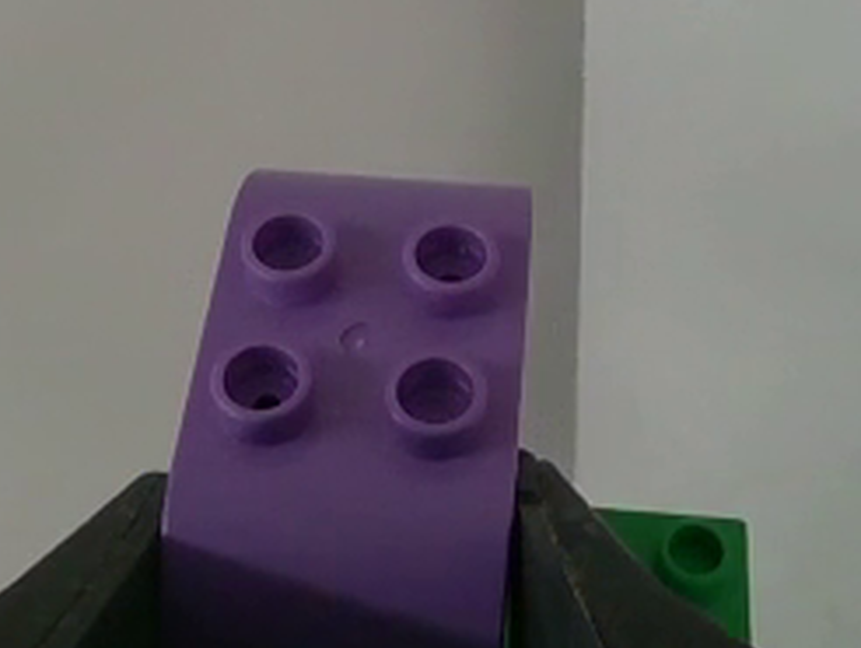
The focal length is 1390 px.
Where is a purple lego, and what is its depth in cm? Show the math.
Position in the image: (341, 492)
Edges: (170, 493), (508, 520)
Size in the image = sqrt((508 - 170)^2 + (520 - 493)^2) = 339 px
Actual size: about 3.1 cm
Depth = focal length * actual size / size in the image = 1390 * 3.1 / 339 = 12.7 cm
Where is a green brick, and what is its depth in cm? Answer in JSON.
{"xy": [715, 572], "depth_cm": 15.5}
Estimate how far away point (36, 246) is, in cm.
71.5
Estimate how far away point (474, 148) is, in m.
0.77
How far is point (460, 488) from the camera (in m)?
0.13
